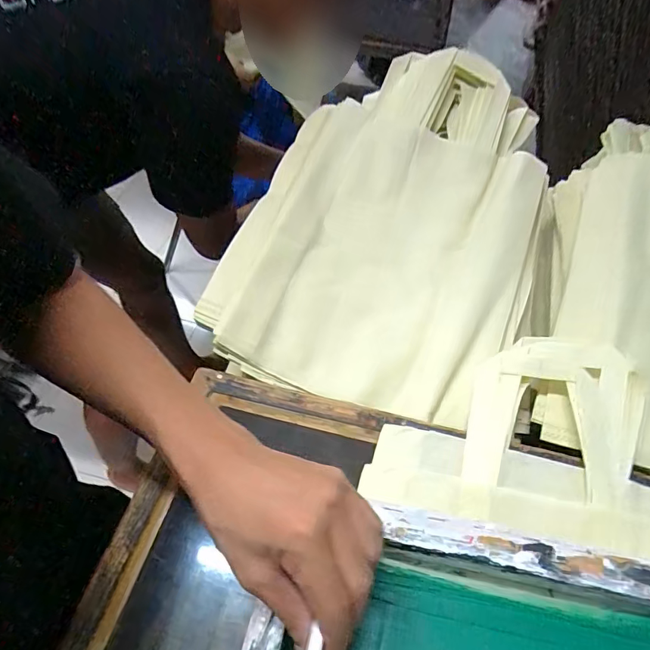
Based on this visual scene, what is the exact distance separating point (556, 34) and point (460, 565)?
0.88 metres

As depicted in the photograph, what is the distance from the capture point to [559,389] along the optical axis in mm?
456

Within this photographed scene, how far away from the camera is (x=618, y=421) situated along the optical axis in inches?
16.43

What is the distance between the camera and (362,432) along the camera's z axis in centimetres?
42.5

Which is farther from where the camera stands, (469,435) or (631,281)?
(631,281)

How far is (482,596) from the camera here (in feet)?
1.07

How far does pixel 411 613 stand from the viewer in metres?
0.32

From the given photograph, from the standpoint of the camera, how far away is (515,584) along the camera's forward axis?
33.1cm

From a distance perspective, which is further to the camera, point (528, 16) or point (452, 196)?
point (528, 16)

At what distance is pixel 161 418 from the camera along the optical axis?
0.975 ft

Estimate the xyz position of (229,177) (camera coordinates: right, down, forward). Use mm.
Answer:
(-146, -224, 740)

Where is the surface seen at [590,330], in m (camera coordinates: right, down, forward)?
(0.286, 0.007, 0.481)

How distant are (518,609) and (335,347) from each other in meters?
0.30

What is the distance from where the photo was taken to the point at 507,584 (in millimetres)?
331

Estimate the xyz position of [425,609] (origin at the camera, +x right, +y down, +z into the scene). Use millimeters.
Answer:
(75, 213, 323)

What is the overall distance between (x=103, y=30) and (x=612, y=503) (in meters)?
0.72

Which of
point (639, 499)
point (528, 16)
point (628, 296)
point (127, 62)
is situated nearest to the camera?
point (639, 499)

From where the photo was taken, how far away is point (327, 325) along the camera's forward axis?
52.4 cm

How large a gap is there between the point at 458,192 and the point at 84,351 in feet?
1.57

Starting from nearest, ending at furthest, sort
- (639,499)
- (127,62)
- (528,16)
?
(639,499)
(127,62)
(528,16)

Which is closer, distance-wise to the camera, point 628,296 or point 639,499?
point 639,499

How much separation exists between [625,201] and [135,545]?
2.172 ft

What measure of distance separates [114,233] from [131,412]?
0.79 metres
